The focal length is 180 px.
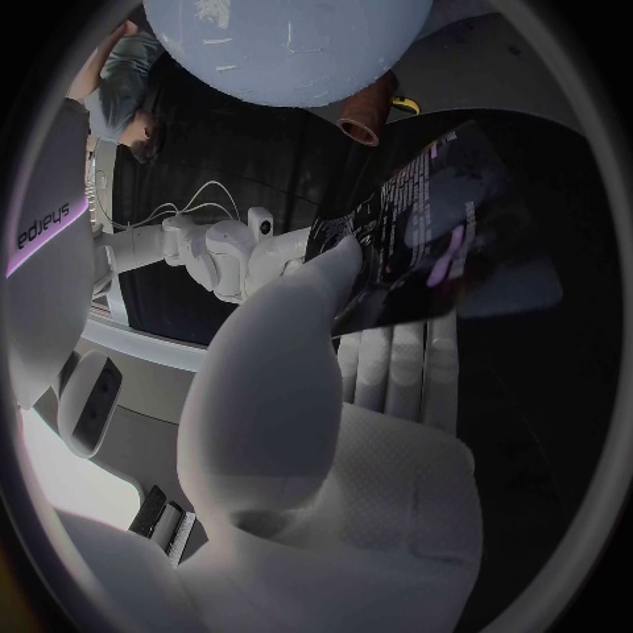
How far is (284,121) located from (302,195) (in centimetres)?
38.8

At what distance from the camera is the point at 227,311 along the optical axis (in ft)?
4.483

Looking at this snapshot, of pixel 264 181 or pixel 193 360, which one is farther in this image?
pixel 193 360

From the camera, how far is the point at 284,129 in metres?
0.799

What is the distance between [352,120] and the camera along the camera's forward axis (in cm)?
22.4

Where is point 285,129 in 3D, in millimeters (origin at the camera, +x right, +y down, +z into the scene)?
(-180, -870, 802)

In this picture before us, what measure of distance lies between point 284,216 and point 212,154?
0.552 meters

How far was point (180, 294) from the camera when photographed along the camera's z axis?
3.959 ft

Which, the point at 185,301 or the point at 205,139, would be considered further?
the point at 185,301

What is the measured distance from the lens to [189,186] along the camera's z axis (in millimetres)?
816

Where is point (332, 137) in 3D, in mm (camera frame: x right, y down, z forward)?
(98, -875, 869)

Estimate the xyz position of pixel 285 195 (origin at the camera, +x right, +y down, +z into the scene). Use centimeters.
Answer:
(-19.6, -61.6, 101.2)

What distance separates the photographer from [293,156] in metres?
0.894

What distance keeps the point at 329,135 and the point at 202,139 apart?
29.36 inches

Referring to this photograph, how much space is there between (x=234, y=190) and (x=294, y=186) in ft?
1.237

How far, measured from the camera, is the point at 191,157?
73.0cm

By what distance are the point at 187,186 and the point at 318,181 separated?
825 millimetres

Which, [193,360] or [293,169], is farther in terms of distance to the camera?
[193,360]

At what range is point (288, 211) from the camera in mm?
1068

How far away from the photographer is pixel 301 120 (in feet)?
2.593

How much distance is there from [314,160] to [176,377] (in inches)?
68.20
